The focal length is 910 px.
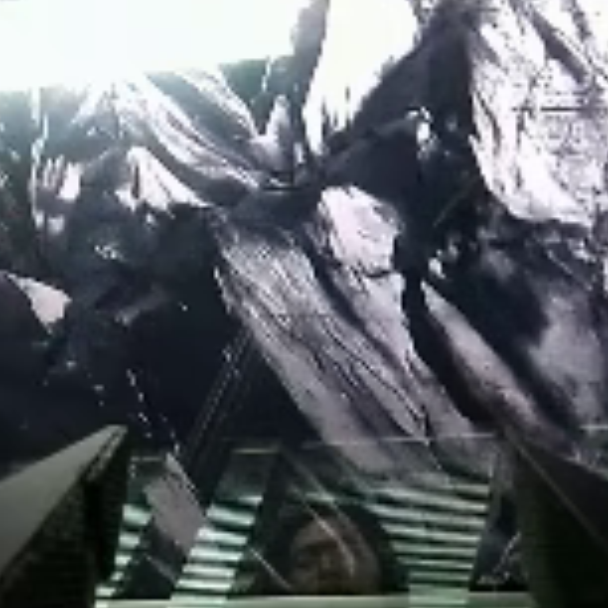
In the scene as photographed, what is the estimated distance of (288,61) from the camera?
28.8cm

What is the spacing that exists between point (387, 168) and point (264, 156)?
41 mm

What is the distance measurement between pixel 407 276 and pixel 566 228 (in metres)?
0.055

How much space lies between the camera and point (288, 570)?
401mm

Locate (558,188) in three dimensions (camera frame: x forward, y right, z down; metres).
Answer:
(0.293, 0.081, -0.037)

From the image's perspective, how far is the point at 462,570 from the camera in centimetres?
38.2

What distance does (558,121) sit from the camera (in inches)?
11.12

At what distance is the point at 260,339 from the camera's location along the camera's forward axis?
342mm

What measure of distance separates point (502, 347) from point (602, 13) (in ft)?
0.381

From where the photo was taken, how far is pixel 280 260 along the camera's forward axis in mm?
324

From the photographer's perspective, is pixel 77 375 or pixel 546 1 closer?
pixel 546 1

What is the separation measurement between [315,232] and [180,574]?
7.42 inches

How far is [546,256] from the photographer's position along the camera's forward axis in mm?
305

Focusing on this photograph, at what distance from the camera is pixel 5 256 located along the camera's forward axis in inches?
13.54

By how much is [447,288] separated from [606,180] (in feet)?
0.206

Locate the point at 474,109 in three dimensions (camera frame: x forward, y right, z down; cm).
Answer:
(28.5, 5.3, -6.0)

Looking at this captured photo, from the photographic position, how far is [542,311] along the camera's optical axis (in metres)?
0.315

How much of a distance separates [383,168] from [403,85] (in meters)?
0.028

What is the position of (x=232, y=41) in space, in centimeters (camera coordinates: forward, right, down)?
(28.8, -2.2, -8.2)

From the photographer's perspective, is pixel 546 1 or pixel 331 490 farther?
pixel 331 490
